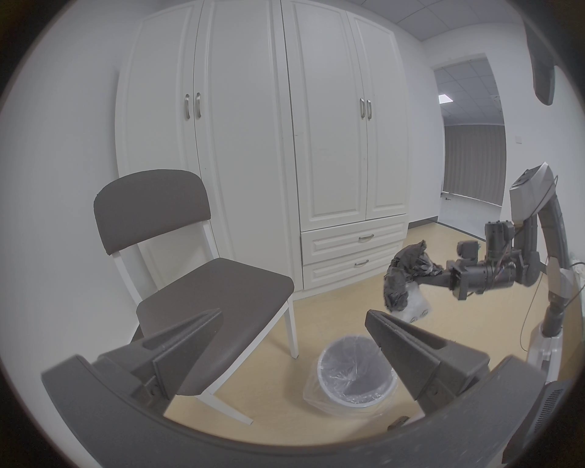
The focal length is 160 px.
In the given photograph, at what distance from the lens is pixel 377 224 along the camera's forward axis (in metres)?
0.874

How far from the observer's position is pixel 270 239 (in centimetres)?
73.8

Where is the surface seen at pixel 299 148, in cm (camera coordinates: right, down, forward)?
(3.4, -37.2, 63.0)

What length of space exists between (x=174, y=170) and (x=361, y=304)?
3.606ft

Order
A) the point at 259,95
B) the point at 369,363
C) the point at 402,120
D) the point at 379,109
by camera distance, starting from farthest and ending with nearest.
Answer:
the point at 402,120, the point at 379,109, the point at 259,95, the point at 369,363

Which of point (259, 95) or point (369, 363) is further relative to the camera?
point (259, 95)

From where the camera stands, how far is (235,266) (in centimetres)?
52.8

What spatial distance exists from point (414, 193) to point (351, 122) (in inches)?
60.92

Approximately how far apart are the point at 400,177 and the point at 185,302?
119.2cm

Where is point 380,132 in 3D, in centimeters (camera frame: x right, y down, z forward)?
(47.8, -55.0, 69.4)

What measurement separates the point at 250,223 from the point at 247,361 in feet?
2.042

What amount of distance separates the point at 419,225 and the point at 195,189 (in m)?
2.531

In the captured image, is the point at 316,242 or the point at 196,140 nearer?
the point at 196,140

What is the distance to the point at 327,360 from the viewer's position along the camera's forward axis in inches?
15.34

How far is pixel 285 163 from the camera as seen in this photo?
0.638 metres

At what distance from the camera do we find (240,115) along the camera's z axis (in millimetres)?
520

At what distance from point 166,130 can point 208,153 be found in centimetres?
21.4

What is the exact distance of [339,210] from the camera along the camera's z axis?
78.9cm

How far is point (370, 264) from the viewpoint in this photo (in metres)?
0.990

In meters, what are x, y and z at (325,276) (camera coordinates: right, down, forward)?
(0.200, 0.248, 0.913)

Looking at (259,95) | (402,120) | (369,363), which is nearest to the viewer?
(369,363)

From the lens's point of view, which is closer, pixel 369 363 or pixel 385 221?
pixel 369 363

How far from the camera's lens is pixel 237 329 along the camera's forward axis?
0.290m
